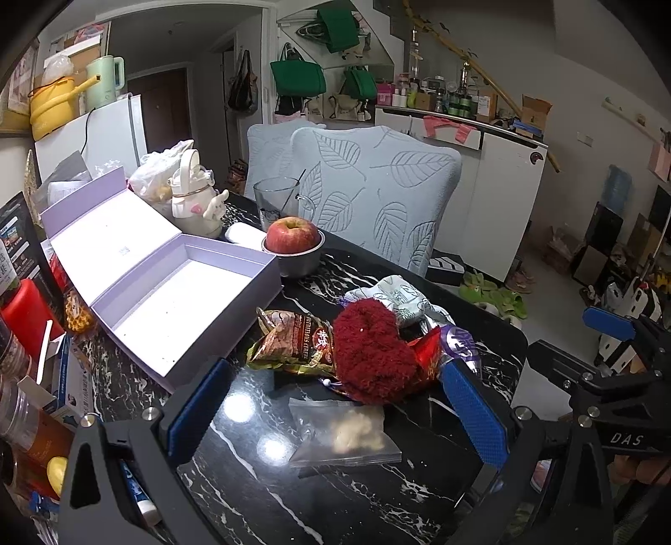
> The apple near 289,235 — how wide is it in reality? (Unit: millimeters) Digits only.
78
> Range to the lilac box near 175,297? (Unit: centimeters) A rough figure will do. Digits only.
36
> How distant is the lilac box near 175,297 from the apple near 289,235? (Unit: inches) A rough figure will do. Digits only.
8
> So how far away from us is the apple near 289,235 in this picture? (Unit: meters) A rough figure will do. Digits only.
0.35
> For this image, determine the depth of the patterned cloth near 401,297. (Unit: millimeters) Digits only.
310
